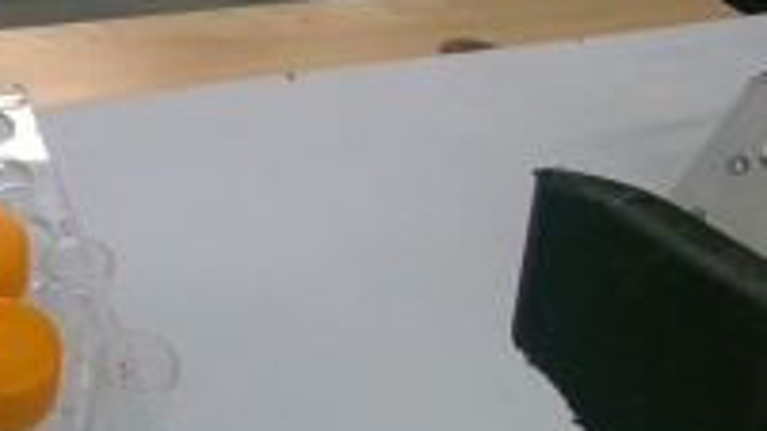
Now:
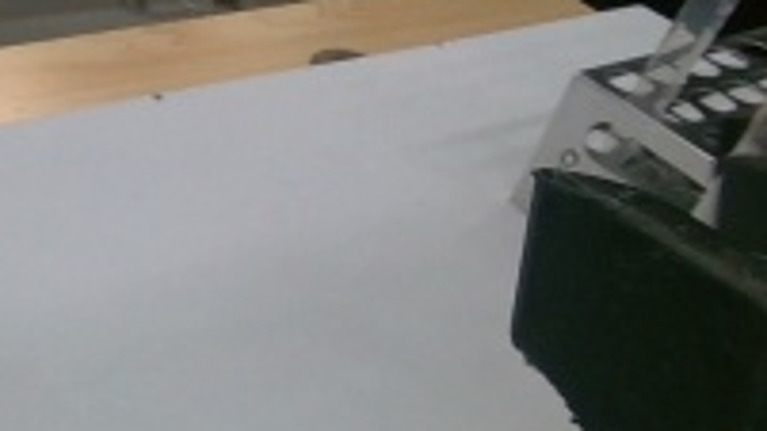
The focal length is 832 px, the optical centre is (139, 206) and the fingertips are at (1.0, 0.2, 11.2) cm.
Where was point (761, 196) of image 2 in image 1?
out of view
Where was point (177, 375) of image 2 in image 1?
[319, 361]
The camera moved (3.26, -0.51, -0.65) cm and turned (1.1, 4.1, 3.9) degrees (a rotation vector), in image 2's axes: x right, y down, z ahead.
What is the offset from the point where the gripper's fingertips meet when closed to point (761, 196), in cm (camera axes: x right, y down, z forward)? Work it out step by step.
Match in image 1: out of view, so can't triangulate
Depth by eye ~ 17.7 cm
Right of the camera ~ 13.4 cm
Down from the camera ~ -0.2 cm
Offset = (right, down, depth) - fingertips = (13.4, -0.2, 17.7) - (1.0, 0.2, 11.2) = (12.4, -0.4, 6.5) cm
Between the fingers? no
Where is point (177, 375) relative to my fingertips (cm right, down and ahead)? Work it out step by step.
Match in image 1: (319, 361)
Lens distortion: small
With the camera's turn undone = (319, 361) rotated by (-1.1, -4.1, -3.9) degrees = (269, 365)
Shift in x = 269 - 177 = 92 px
Pixels from centre = 269 - 139 = 130 px
Depth = (focal length * move right - pixels from centre * move ahead) / shift = (832 * 3.26 - 130 * (-0.65)) / 92 = (2712.32 - (-84.5)) / 92 = 2796.82 / 92 = 30.4 cm
Right of the camera = (x - centre x) * depth / focal length = (177 - 139) * 30.4 / 832 = 1.4 cm
Down from the camera = (y - centre y) * depth / focal length = (375 - 206) * 30.4 / 832 = 6.2 cm
Offset = (right, down, depth) - fingertips = (1.4, 6.2, 30.4) - (1.0, 0.2, 11.2) = (0.4, 6.0, 19.2) cm
Between the fingers? no
